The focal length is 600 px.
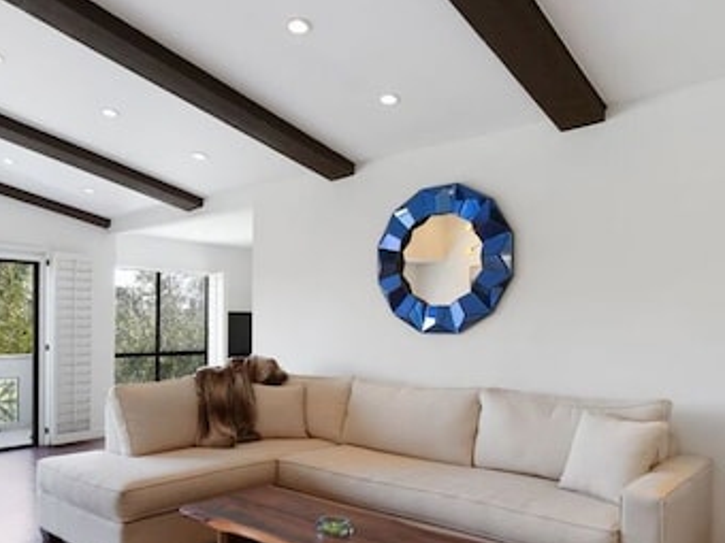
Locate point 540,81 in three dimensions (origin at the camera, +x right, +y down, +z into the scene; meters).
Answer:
(0.81, -0.88, 3.13)

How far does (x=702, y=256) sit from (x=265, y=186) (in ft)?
10.4

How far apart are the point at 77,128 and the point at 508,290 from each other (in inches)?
126

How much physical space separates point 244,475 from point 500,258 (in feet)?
6.61

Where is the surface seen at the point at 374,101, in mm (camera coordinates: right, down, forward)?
(33, -986, 3693)

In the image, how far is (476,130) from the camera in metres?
4.01

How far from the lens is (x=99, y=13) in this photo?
2.82 m

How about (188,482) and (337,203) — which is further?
(337,203)

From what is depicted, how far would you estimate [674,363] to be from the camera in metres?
3.31

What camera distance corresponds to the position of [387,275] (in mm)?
4302

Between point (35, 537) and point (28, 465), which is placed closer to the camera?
point (35, 537)

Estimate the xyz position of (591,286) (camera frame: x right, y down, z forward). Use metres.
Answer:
(1.23, 0.10, 3.59)

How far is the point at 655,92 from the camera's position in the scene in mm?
3464

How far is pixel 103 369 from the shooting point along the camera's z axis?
633 cm

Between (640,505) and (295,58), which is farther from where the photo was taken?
(295,58)

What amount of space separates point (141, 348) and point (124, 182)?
8.86 feet

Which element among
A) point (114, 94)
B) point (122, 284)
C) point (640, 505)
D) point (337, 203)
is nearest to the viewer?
point (640, 505)

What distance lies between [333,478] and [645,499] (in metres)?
1.48

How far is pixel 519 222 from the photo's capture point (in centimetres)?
387

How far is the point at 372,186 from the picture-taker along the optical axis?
4510 mm

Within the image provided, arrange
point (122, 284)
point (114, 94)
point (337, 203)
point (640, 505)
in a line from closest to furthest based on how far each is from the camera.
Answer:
1. point (640, 505)
2. point (114, 94)
3. point (337, 203)
4. point (122, 284)

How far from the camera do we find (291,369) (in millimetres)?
4835

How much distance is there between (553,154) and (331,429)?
2169 millimetres
